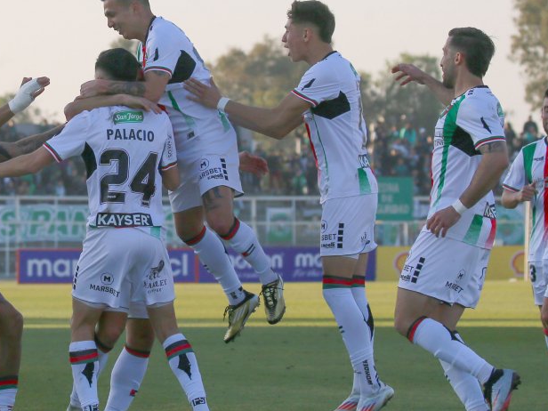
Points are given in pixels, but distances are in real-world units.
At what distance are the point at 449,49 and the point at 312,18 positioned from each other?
1485mm

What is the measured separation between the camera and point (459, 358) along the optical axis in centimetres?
1571

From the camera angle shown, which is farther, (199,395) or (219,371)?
(219,371)

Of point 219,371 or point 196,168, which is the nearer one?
point 196,168

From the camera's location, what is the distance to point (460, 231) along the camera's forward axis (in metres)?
15.9

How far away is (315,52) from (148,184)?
2.24 m

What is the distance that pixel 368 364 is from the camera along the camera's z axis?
17.2 m

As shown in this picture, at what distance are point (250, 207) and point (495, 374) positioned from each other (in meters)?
53.0

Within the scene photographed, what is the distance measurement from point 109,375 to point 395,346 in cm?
613

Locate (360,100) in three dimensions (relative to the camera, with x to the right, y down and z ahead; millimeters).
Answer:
(647, -787, 17669)

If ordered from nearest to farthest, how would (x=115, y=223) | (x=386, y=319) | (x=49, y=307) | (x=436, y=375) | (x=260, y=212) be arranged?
(x=115, y=223) → (x=436, y=375) → (x=386, y=319) → (x=49, y=307) → (x=260, y=212)

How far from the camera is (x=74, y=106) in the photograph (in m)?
16.1

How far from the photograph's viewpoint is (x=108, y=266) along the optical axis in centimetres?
1562

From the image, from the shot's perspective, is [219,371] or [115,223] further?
[219,371]

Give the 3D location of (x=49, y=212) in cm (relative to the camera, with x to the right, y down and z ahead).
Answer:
(-642, 19, 6746)

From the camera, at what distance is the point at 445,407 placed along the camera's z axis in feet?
61.6

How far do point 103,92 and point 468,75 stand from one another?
97.9 inches

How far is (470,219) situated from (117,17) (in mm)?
3437

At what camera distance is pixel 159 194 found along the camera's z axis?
1618 centimetres

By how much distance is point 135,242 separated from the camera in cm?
1562

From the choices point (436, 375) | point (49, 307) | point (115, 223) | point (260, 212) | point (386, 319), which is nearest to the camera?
point (115, 223)

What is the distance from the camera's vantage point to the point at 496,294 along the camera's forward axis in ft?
173

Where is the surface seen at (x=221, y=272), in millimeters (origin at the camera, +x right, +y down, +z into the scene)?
(-423, 546, 19216)
